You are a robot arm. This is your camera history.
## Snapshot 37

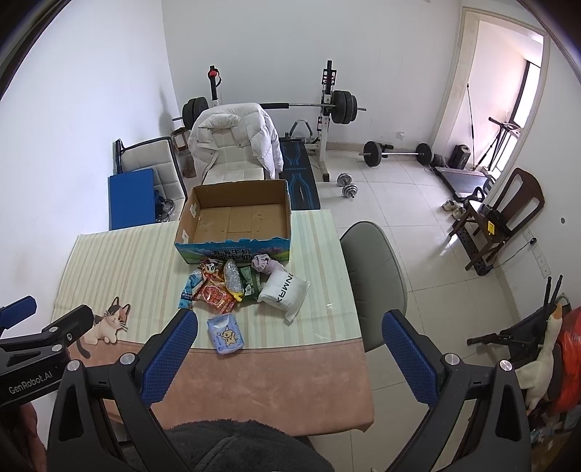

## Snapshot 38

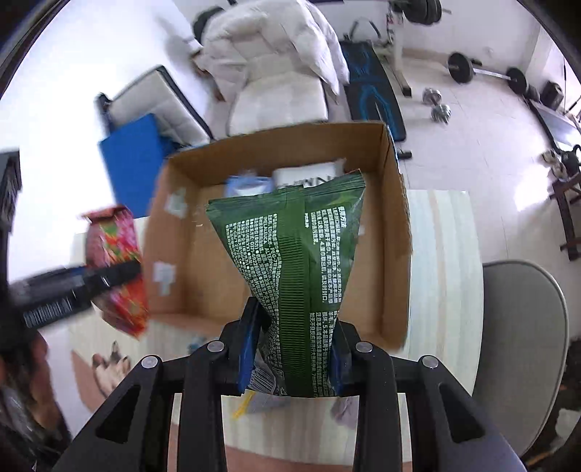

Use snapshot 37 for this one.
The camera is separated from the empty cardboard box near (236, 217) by 77 cm.
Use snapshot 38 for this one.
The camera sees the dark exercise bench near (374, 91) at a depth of 97 cm.
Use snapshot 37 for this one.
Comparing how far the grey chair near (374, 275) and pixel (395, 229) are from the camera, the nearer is the grey chair near (374, 275).
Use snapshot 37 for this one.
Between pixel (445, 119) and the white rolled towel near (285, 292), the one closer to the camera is the white rolled towel near (285, 292).
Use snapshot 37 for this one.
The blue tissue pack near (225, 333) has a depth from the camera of 51 cm.
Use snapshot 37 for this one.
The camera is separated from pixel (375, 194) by 193 cm.
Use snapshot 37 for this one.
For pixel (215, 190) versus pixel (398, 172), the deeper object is pixel (398, 172).
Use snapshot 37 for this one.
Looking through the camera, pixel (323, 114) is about 174 cm away.
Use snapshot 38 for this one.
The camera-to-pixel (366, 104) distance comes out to 98 cm.
